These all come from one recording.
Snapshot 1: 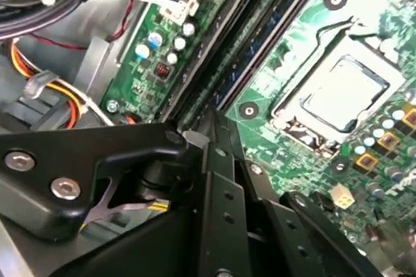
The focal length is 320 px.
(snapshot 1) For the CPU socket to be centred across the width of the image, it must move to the left.
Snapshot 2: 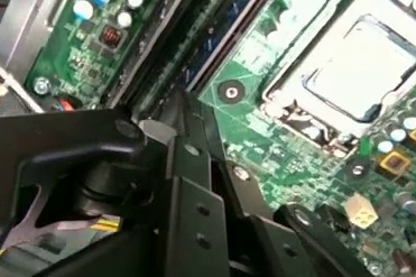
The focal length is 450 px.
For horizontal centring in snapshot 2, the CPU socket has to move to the left.
